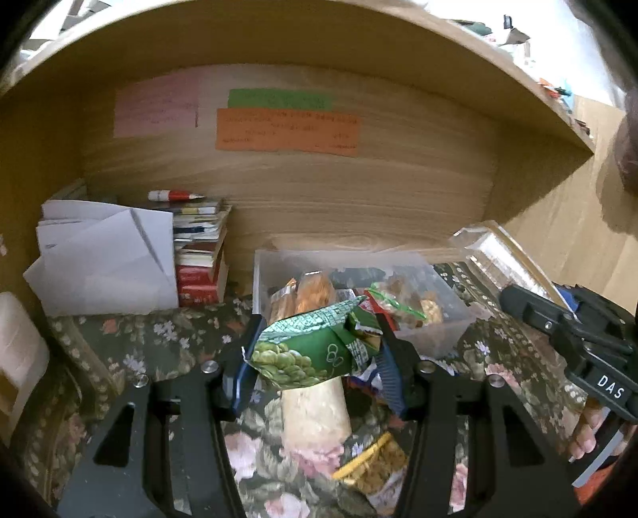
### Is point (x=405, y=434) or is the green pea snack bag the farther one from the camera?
point (x=405, y=434)

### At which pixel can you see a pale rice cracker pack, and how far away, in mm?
(x=315, y=411), 181 millimetres

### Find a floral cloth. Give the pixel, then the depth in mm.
(x=132, y=339), 199 millimetres

